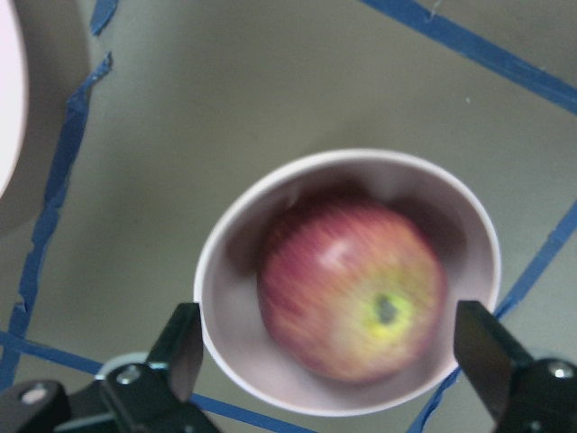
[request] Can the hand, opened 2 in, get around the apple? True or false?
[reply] false
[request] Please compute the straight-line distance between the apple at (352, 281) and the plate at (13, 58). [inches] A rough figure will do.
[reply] 6
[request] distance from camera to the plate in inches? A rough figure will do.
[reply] 6
